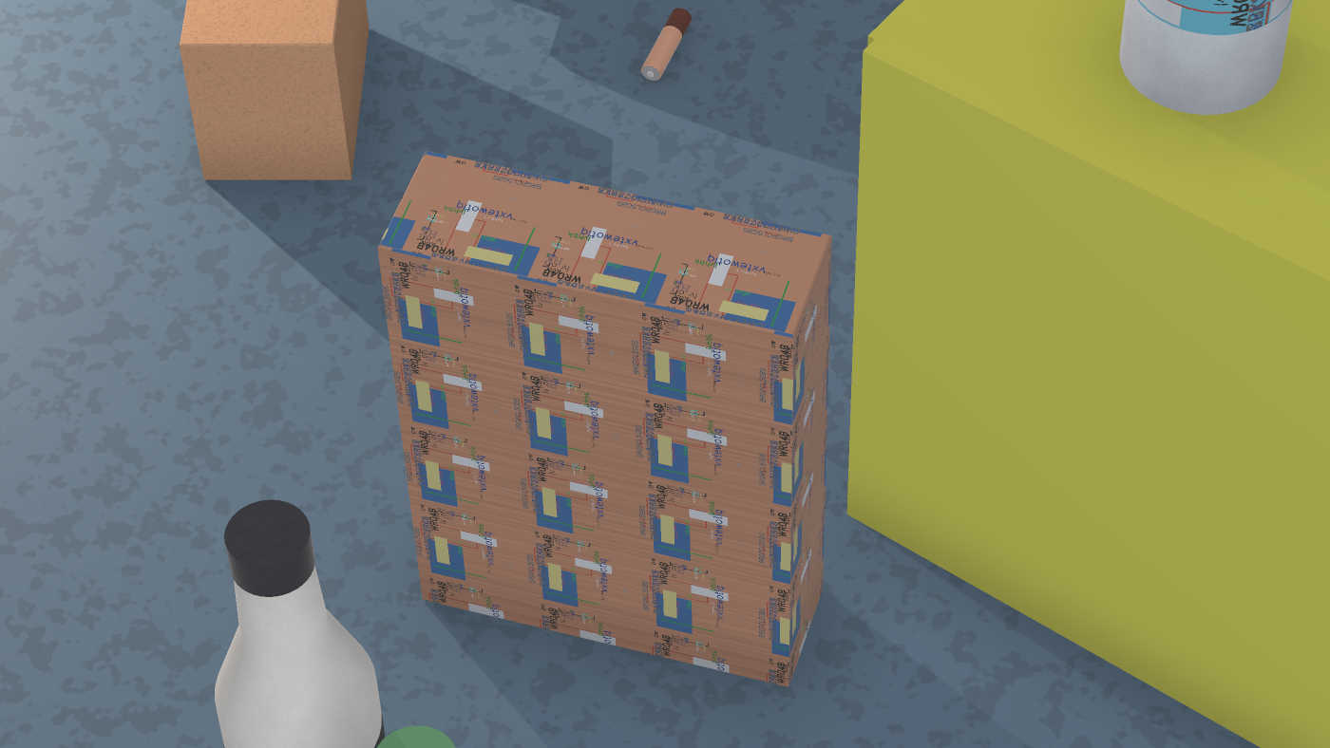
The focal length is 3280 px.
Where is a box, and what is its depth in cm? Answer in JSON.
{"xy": [612, 412], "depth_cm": 127.4}
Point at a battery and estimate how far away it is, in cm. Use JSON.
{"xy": [666, 44], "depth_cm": 161.9}
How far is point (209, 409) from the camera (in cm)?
148.4
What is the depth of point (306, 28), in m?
1.52
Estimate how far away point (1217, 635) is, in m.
1.32
